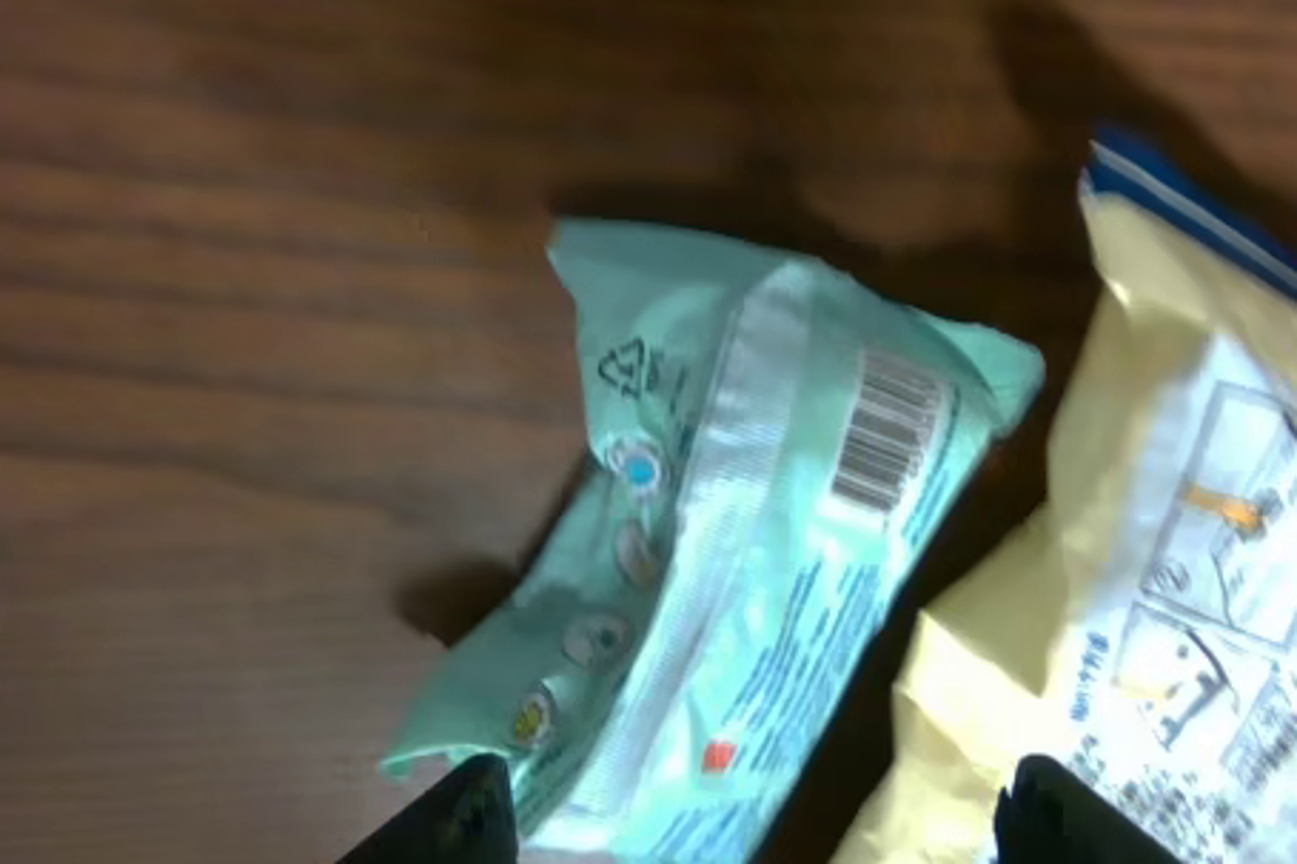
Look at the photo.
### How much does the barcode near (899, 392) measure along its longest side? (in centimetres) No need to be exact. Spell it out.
Two centimetres

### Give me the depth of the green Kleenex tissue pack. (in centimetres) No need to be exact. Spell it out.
Fourteen centimetres

